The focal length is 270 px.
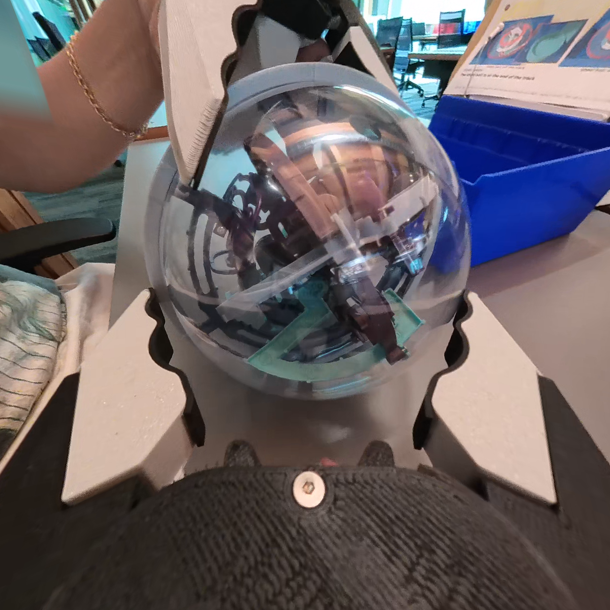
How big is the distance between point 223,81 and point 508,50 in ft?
1.627

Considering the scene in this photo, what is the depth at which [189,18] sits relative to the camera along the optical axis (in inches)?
3.26

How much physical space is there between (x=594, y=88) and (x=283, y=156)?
1.364 feet

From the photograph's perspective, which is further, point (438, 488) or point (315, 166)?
point (315, 166)

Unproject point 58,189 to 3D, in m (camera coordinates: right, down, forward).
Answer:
(-0.263, -0.124, 0.293)

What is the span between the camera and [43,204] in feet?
7.532

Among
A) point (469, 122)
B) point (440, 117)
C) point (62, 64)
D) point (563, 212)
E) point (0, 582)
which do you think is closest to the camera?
point (0, 582)

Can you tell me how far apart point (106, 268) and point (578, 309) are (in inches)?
21.71

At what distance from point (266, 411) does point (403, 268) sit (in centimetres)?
13.5

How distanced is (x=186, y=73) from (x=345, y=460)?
0.621 ft

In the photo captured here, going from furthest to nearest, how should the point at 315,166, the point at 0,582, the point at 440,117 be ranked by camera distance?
1. the point at 440,117
2. the point at 315,166
3. the point at 0,582

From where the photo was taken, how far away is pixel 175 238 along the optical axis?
10.6 centimetres

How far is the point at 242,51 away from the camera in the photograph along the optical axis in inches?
5.17

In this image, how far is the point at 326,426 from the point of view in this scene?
0.175m

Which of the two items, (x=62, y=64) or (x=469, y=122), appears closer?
(x=62, y=64)

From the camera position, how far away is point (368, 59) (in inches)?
5.83

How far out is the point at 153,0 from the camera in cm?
15.8

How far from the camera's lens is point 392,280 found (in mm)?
98

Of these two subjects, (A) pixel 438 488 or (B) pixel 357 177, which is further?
(B) pixel 357 177

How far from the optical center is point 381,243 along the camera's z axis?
9.4cm

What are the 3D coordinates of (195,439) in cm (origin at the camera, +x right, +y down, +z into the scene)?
(-2.9, 3.7, 7.5)

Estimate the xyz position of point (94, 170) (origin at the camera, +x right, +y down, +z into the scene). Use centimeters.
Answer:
(-21.3, -13.7, 27.7)

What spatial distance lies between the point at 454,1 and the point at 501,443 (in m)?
6.079
